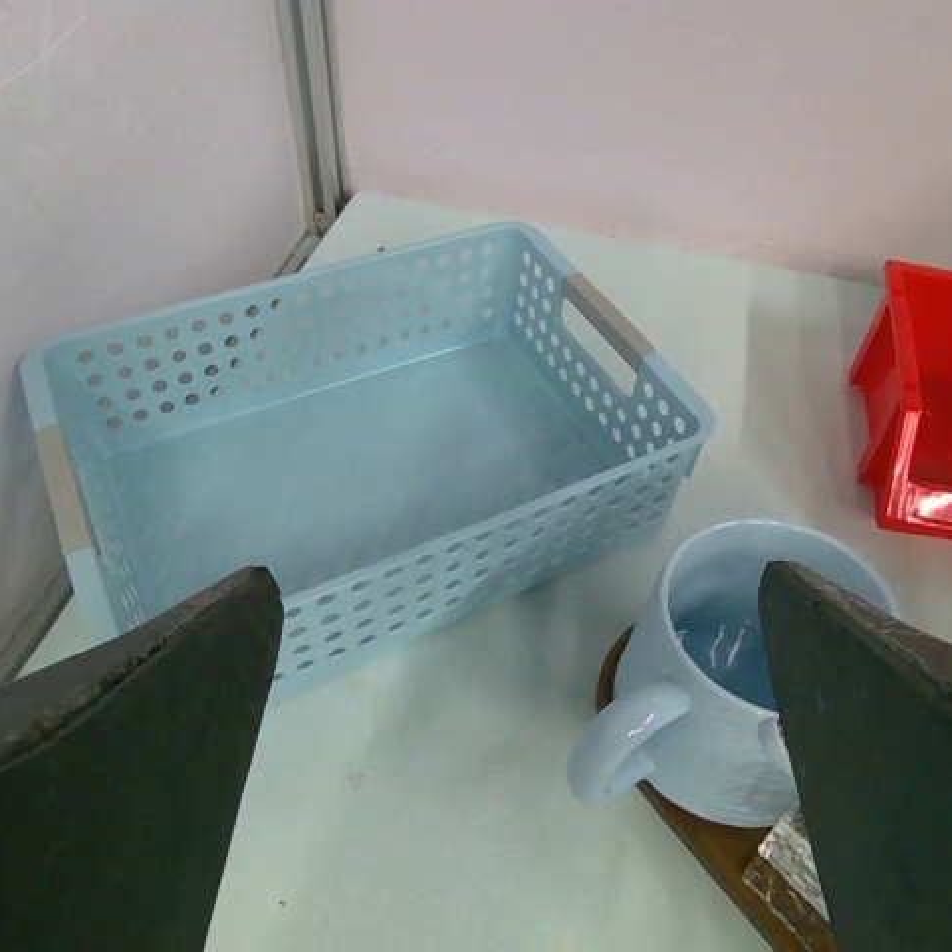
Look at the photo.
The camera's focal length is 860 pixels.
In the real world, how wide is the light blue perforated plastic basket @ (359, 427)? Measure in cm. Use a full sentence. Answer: From the image, the width of the light blue perforated plastic basket @ (359, 427) is estimated at 29.7 centimeters.
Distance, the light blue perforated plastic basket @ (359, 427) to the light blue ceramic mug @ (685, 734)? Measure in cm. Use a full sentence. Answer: The light blue perforated plastic basket @ (359, 427) and the light blue ceramic mug @ (685, 734) are 29.1 centimeters apart.
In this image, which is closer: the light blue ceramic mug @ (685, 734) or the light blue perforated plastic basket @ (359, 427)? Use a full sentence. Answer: From the camera's viewpoint, the closer of the light blue ceramic mug @ (685, 734) and the light blue perforated plastic basket @ (359, 427) is the light blue ceramic mug.
